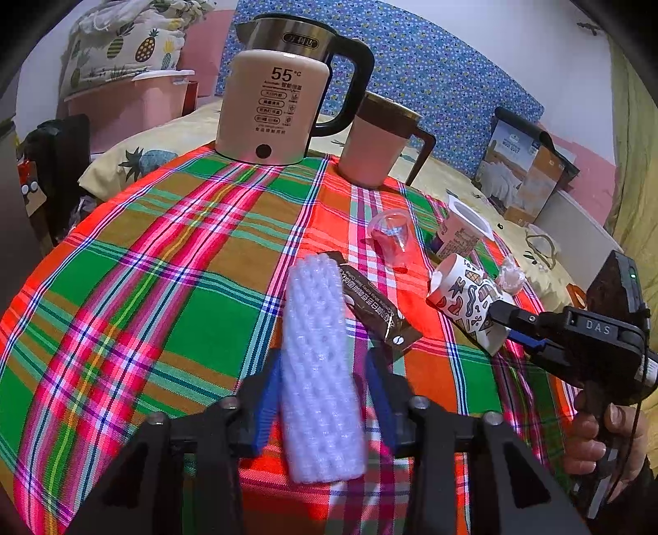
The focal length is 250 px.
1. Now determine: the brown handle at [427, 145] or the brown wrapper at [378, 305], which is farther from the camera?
the brown handle
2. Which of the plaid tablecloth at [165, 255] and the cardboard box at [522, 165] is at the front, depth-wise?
the plaid tablecloth
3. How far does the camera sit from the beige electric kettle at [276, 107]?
24.6 centimetres
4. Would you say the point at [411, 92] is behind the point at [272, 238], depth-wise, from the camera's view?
yes
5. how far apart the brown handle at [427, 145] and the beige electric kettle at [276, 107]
21.3 centimetres
